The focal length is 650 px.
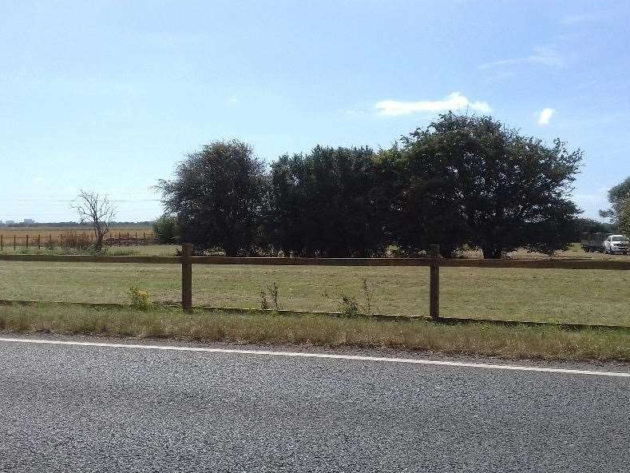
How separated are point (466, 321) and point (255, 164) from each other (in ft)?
144

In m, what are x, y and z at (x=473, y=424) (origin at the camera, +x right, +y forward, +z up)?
(1.23, 5.00, -1.46)

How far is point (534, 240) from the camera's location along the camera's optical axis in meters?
45.8

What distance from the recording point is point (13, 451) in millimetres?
4588

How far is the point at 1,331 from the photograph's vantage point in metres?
9.62

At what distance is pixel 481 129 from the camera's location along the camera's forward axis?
159 feet

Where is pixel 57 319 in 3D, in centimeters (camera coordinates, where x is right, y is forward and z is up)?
(-386, 998, -125)

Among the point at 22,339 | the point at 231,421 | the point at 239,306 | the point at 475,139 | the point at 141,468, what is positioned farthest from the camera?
the point at 475,139

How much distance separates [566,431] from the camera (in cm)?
479

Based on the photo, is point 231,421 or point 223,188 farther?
point 223,188

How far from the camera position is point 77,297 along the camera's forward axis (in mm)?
15519

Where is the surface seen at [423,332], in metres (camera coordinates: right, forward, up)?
(1.46, 8.72, -1.30)

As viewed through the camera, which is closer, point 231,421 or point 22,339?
point 231,421

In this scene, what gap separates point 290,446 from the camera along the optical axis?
4598mm

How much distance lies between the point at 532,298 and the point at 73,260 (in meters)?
10.8

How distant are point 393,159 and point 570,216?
44.8 ft

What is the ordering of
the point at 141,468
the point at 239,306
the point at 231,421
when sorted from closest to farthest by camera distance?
the point at 141,468 → the point at 231,421 → the point at 239,306

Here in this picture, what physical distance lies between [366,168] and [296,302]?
1414 inches

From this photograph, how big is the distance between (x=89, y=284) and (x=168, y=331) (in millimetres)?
11390

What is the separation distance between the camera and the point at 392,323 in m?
9.79

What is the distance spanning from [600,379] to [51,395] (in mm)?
5219

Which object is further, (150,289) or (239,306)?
(150,289)

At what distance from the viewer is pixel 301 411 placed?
17.7 ft
